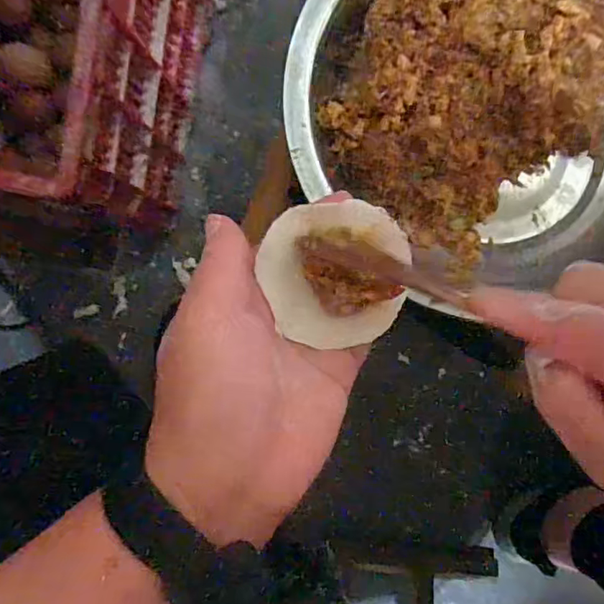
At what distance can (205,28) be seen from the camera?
27.79 inches

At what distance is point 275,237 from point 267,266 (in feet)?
0.05

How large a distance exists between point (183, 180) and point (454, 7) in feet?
1.52

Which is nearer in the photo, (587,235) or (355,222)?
(355,222)

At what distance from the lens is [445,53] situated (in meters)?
0.32

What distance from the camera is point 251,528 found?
211 millimetres

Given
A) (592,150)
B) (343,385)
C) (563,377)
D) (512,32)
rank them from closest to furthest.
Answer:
(563,377), (343,385), (512,32), (592,150)

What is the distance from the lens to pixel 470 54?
0.32 metres

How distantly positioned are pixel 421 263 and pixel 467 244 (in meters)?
0.04

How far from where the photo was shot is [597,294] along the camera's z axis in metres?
0.20

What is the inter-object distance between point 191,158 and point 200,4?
175 millimetres

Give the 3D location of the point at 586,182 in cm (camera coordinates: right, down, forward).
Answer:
(20.8, -8.8, 36.7)

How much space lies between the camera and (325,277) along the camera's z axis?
10.24 inches

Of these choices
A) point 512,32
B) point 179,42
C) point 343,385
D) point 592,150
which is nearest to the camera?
point 343,385

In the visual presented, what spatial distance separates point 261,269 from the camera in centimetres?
25.9

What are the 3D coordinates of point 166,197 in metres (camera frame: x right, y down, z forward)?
(-0.160, -0.126, 0.703)

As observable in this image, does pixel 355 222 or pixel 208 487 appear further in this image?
pixel 355 222

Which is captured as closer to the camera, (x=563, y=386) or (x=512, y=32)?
(x=563, y=386)

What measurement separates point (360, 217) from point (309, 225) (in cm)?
2.5

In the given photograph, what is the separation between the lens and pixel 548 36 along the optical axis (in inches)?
12.63

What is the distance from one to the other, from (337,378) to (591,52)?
0.27 metres

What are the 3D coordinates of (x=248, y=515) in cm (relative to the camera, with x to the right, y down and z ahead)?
(-2.0, 8.5, 21.1)

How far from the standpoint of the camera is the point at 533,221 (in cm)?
37.3
